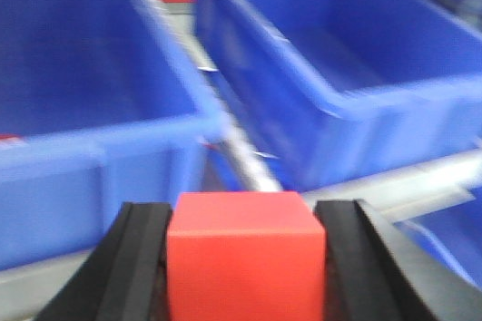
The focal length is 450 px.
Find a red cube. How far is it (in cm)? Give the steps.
Pixel: (246, 250)
Edges: (168, 267), (323, 267)
Apparent size = 323 − 168 = 155 px
Real size ≈ 3.3 cm
Distance from the camera = focal length × real size ÷ apparent size = 450 × 3.3 ÷ 155 = 9.6 cm
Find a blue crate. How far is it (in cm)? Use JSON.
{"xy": [69, 63], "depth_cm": 71.8}
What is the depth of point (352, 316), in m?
0.077
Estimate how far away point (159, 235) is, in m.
0.101
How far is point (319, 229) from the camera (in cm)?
9.6
